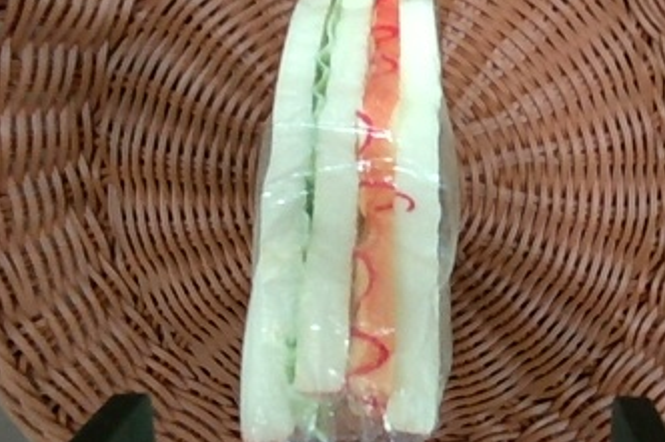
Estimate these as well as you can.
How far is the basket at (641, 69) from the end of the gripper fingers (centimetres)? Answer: The distance from the fingertips to the basket at (641, 69) is 17.3 centimeters.
